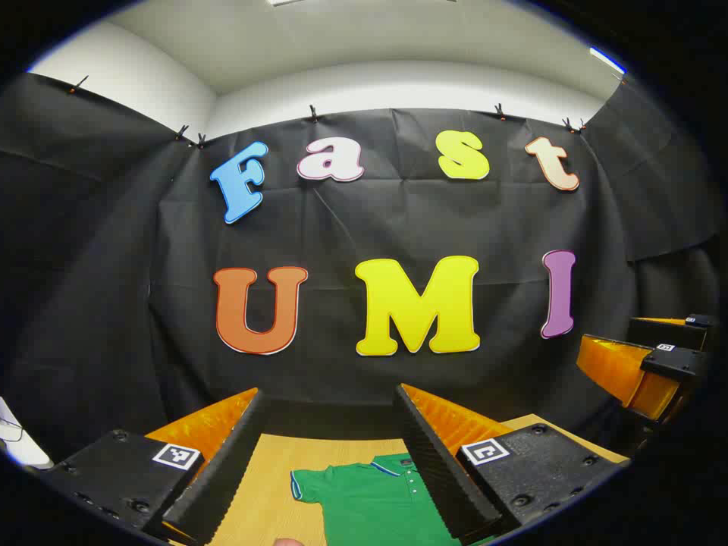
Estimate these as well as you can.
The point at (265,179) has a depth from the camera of 73 cm.
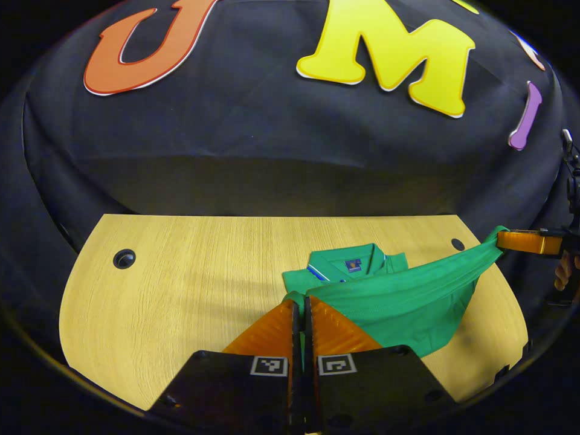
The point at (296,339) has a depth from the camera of 8 cm.
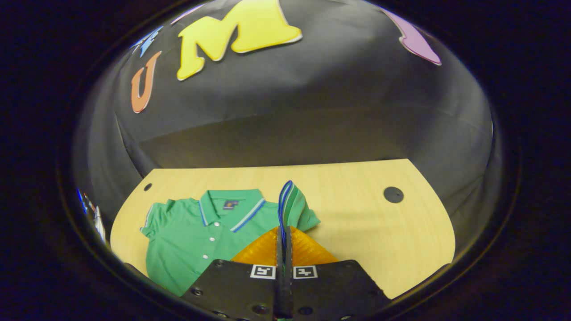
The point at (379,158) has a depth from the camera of 34 cm.
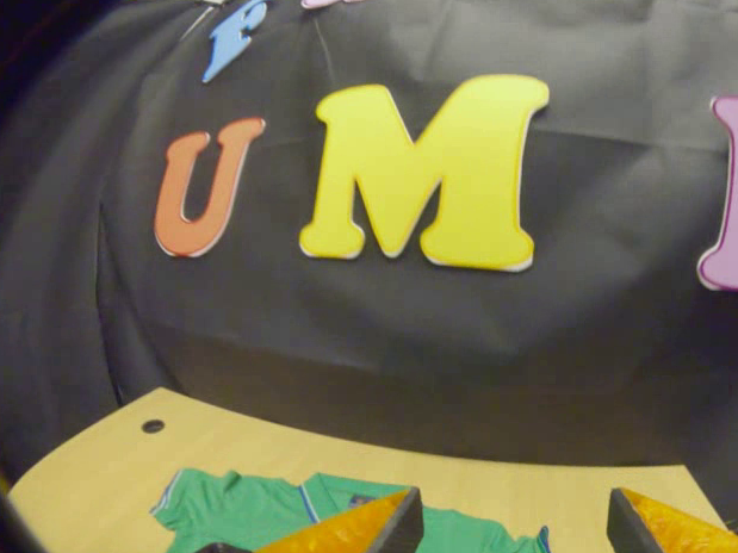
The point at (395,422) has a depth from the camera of 52 cm.
